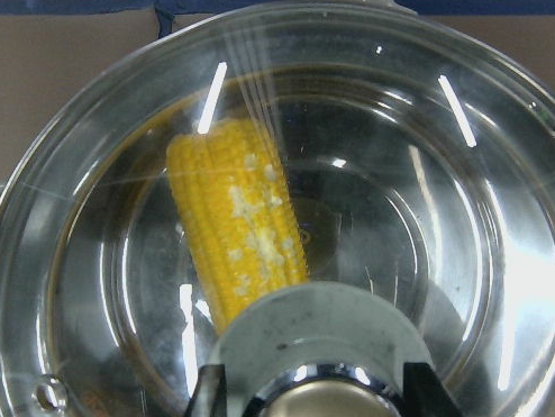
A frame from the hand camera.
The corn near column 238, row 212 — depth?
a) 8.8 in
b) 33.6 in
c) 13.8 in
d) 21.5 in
a
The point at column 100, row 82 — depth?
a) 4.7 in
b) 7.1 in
b
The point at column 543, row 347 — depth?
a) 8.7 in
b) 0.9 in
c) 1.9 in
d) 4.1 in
a
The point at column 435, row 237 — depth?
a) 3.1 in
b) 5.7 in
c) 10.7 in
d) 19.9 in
c
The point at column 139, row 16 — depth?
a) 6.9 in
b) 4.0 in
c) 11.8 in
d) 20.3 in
c
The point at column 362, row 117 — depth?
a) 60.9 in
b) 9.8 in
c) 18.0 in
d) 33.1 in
b
